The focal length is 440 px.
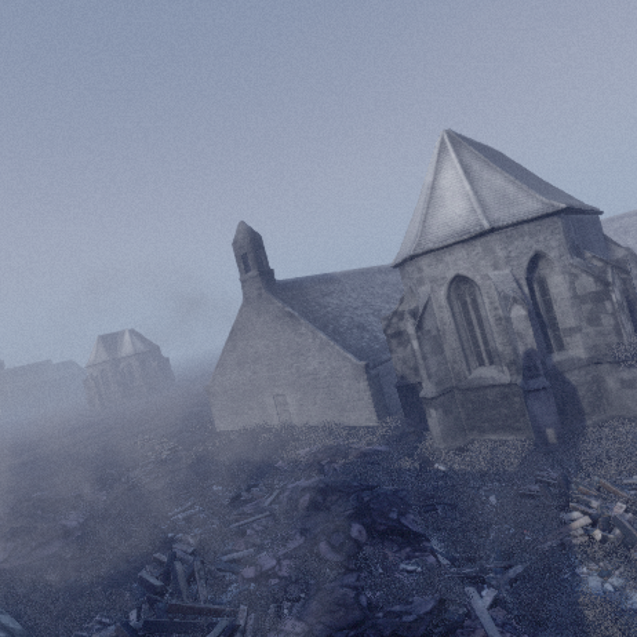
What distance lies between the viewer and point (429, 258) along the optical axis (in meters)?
16.9

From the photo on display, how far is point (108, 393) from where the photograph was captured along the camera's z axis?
70486mm

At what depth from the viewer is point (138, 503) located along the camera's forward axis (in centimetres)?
1945

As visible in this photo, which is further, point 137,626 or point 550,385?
point 550,385

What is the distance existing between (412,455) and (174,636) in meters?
10.8

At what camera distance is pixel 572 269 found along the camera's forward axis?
16144mm

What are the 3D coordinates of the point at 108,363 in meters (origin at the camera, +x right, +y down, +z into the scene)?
(-35.41, 7.58, 70.76)

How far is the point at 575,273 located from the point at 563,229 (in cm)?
161

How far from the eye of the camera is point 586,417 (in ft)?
52.8

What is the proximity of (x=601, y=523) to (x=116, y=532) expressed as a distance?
1517 cm

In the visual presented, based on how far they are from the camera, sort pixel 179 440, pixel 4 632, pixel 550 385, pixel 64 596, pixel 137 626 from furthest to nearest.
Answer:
1. pixel 179 440
2. pixel 550 385
3. pixel 64 596
4. pixel 137 626
5. pixel 4 632

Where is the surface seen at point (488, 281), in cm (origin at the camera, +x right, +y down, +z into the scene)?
(583, -126, 1604)

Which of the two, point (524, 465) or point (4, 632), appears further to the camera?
point (524, 465)

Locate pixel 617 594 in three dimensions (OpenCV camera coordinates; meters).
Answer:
(5.33, 5.01, 8.59)

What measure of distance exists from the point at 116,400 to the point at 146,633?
6849 cm

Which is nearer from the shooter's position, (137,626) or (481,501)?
(137,626)

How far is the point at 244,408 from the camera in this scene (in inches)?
1162

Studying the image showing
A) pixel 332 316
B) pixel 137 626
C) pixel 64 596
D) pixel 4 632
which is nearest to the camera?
pixel 4 632

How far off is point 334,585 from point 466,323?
1045 centimetres

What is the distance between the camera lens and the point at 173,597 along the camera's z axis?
1038cm

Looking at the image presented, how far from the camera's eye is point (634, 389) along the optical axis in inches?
603

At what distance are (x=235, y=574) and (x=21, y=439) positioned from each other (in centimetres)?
5993

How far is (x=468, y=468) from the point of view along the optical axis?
47.8 feet
